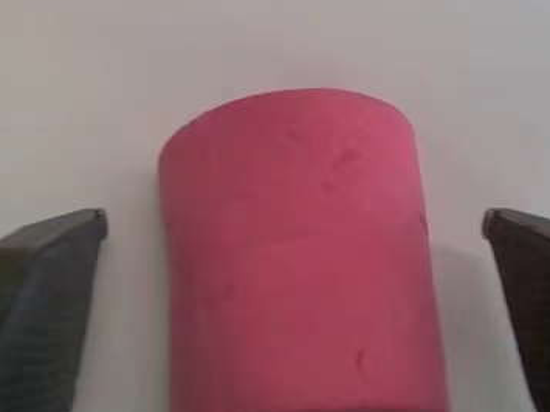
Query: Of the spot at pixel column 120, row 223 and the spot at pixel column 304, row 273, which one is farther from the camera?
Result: The spot at pixel column 120, row 223
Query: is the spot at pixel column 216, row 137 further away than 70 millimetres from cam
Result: Yep
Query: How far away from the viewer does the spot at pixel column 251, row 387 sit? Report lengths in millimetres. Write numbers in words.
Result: Seventy-seven millimetres
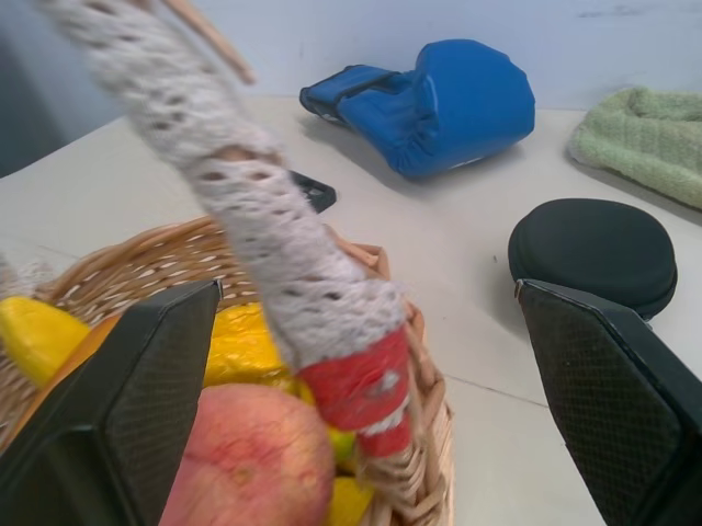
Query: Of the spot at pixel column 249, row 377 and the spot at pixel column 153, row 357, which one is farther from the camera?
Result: The spot at pixel column 249, row 377
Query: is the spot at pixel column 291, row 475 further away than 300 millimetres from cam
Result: Nope
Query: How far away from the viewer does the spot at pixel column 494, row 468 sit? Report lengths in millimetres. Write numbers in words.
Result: Two hundred millimetres
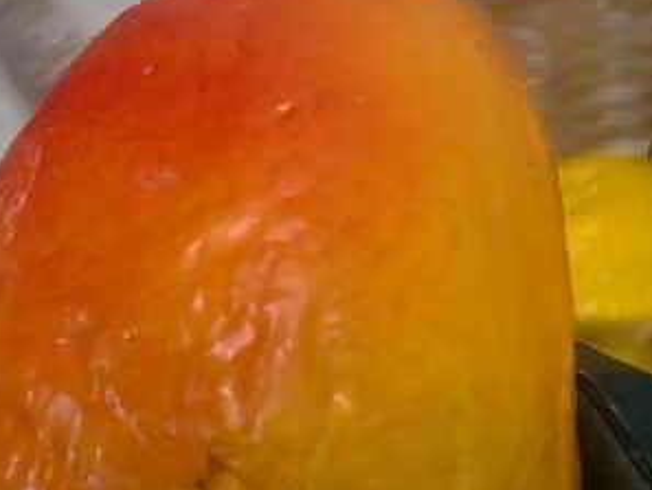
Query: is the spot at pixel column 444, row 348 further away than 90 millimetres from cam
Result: Nope
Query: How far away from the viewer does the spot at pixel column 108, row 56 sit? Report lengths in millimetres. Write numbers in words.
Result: Seventy-five millimetres
